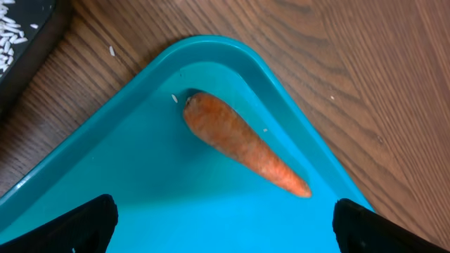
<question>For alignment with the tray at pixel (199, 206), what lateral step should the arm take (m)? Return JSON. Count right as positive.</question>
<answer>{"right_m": -0.020}</answer>
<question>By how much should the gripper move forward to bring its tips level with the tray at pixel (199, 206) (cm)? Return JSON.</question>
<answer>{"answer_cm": 6.4}</answer>
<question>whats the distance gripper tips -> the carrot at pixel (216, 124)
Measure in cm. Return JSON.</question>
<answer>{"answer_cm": 5.9}</answer>
